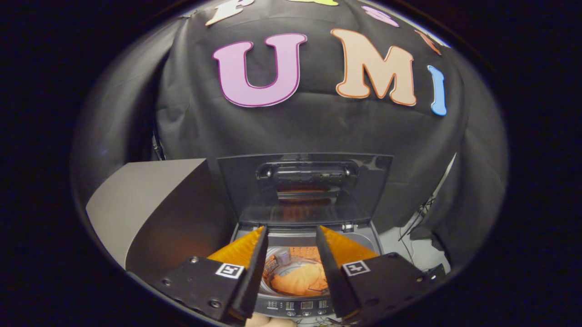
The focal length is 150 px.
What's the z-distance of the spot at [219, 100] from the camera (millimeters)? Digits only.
417
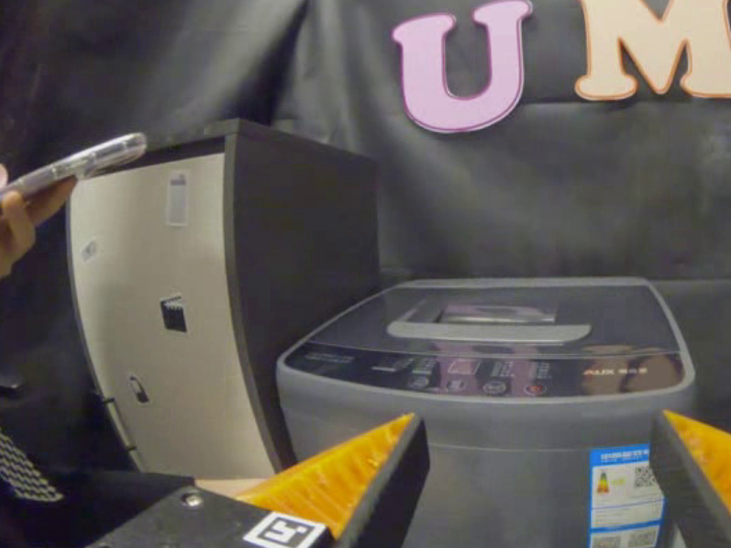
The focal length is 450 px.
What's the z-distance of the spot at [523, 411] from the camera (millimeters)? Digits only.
301
